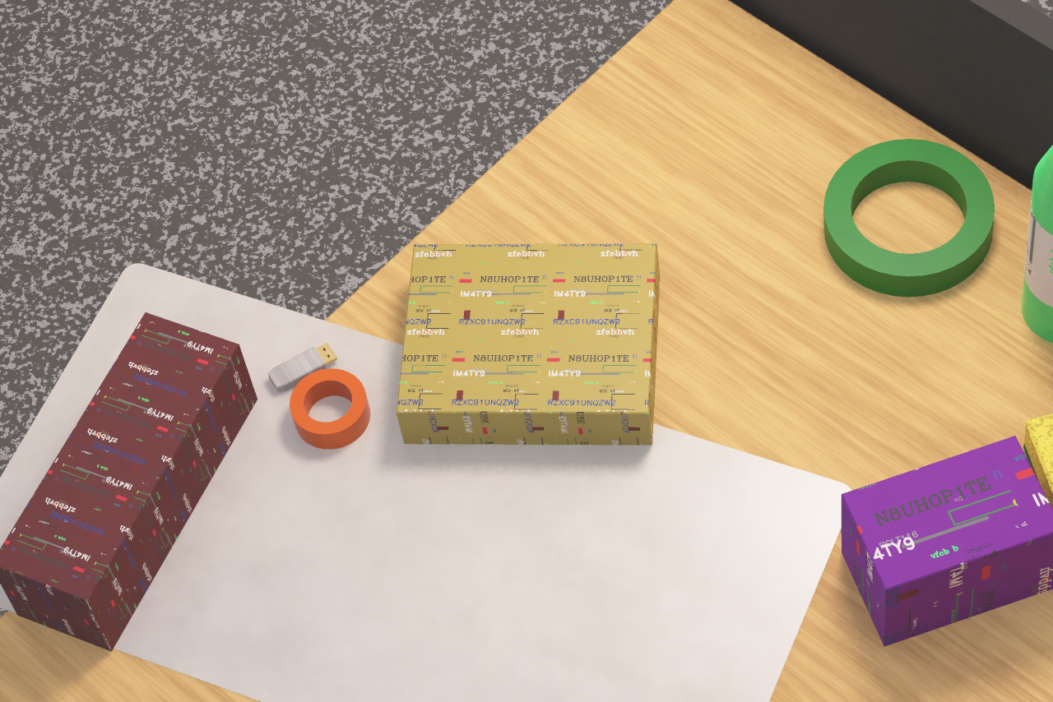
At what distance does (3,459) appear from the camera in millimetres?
2642

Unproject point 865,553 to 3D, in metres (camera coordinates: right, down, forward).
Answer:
(0.201, 0.120, 1.634)

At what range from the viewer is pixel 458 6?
289.4 cm

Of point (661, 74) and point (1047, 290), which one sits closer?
point (1047, 290)

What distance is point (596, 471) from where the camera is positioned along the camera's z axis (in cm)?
176.0

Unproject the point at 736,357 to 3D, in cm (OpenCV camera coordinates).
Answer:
(13.7, 0.5, 179.7)

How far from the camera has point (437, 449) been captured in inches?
70.10

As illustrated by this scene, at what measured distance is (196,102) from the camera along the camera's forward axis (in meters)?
2.859

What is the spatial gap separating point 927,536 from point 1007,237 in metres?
0.284

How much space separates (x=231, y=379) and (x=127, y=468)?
0.312 ft

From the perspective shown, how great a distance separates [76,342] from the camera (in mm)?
2708

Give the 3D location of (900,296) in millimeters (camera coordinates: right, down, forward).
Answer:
(246, -36, 1810)

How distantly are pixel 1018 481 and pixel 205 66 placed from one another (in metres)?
1.441

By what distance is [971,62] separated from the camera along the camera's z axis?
5.936ft

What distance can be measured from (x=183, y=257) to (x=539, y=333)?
104.2 cm

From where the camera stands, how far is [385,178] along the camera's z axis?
2.780 meters

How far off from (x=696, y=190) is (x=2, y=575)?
0.534 m

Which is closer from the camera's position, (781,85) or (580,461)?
(580,461)

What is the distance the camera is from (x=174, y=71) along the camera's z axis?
2.884 metres

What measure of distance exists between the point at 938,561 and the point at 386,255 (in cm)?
119.4
